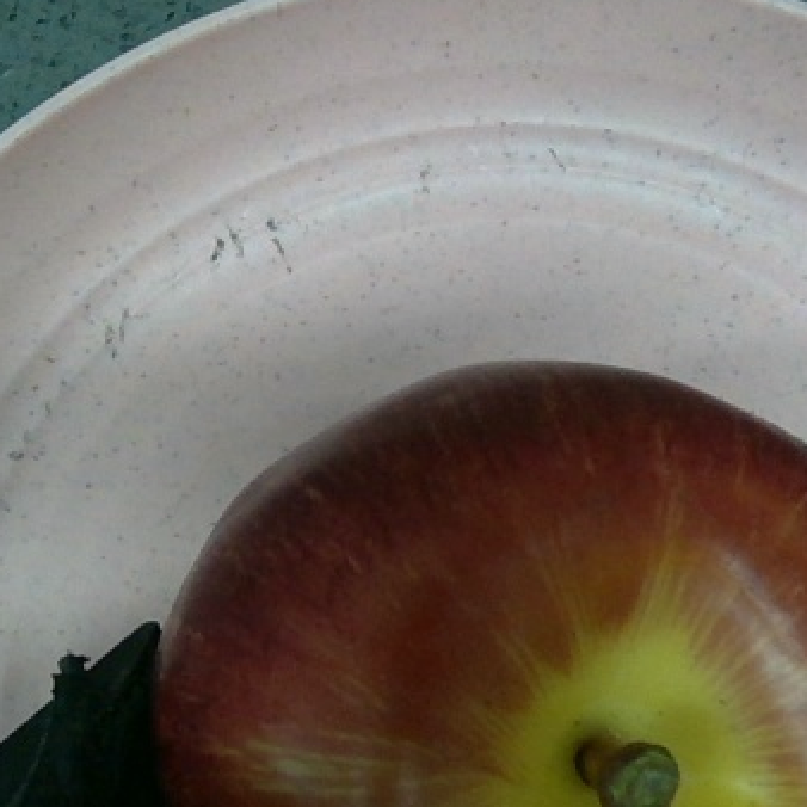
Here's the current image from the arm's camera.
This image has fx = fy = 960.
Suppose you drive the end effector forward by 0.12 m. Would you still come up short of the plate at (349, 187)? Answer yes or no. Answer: No.
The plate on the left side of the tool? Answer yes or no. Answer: Yes.
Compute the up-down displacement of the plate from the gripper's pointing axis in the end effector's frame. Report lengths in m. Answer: Go 0.033 m up.
